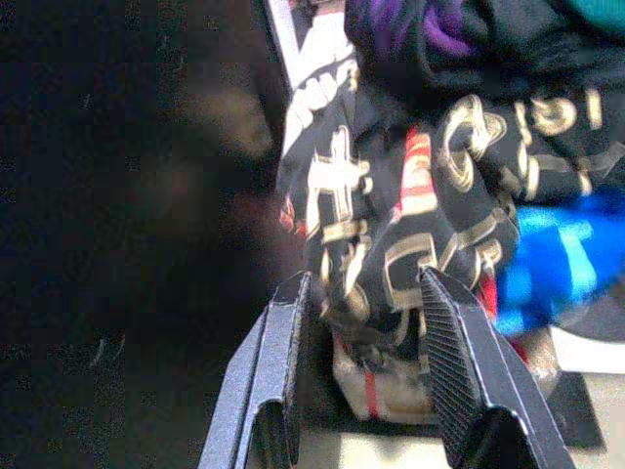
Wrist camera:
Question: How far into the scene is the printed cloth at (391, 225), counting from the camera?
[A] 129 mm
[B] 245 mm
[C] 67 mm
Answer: B

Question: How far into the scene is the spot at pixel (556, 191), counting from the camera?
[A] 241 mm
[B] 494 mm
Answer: A

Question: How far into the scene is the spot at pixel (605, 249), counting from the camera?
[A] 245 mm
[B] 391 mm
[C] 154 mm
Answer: A

